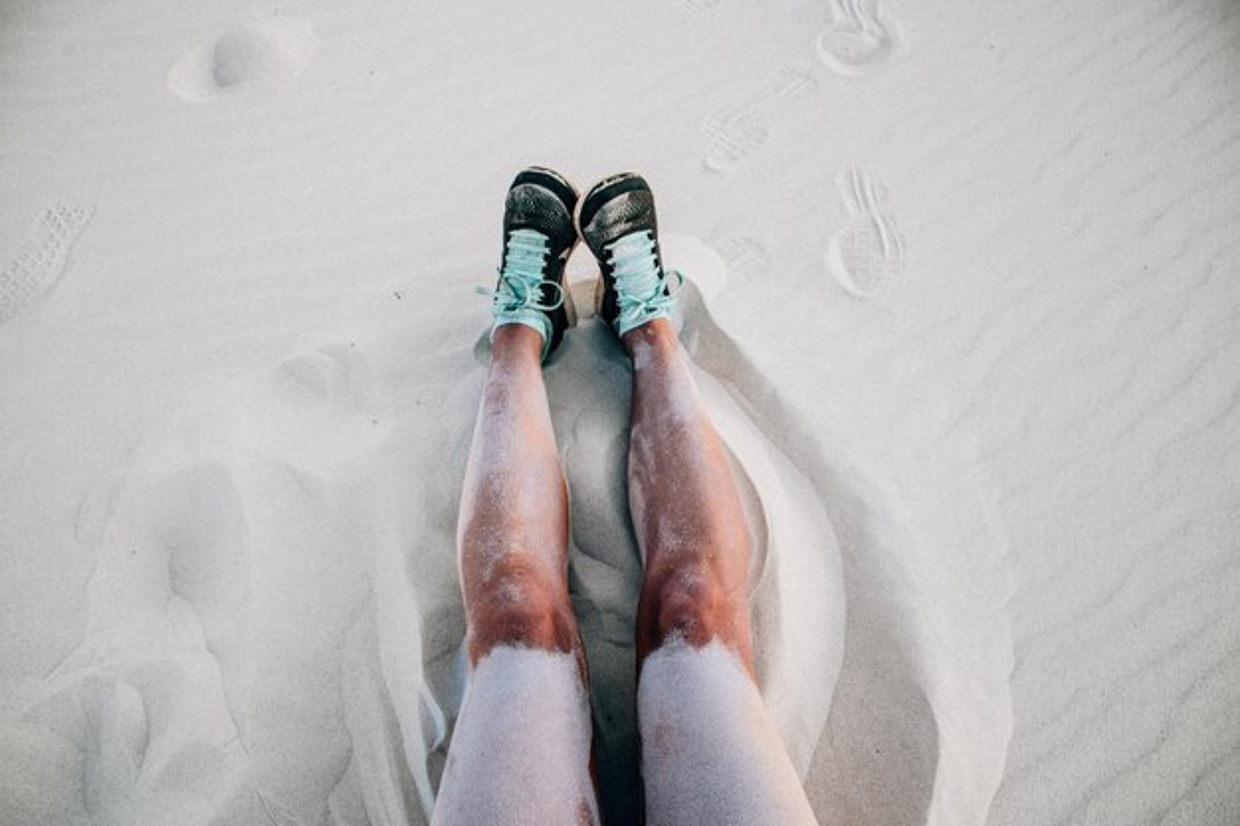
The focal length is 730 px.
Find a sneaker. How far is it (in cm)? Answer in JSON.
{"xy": [535, 256], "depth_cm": 86.8}
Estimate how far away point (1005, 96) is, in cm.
115.0
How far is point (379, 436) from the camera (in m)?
0.805
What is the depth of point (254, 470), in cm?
76.3
